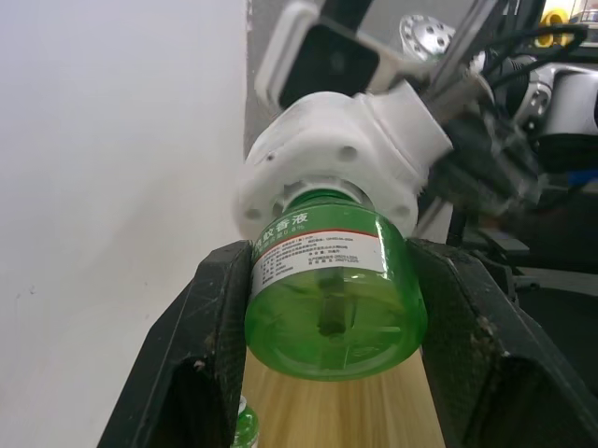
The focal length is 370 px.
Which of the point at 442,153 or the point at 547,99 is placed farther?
the point at 547,99

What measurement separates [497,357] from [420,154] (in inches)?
2.95

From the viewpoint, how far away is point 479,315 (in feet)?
0.207

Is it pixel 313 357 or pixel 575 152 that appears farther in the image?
pixel 575 152

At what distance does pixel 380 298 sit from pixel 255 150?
0.247ft

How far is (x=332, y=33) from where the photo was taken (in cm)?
13.5

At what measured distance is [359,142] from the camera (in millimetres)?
110

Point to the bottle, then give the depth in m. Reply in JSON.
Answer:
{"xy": [332, 298], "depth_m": 0.076}

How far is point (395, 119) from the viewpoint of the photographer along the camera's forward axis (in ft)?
0.393

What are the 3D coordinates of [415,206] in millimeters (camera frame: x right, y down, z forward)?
(39, -6, 121)

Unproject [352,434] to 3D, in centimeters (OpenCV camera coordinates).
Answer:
(5.4, 21.1, 36.2)

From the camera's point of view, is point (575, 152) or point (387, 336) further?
point (575, 152)

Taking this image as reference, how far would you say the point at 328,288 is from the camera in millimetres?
75

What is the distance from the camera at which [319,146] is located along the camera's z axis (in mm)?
109

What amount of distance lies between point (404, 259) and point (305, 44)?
0.095 meters

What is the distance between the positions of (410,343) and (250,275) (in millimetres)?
39

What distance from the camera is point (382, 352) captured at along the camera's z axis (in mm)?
84

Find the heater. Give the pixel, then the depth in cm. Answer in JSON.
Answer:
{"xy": [341, 162], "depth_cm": 11.1}

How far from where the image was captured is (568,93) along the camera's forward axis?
24.7 centimetres
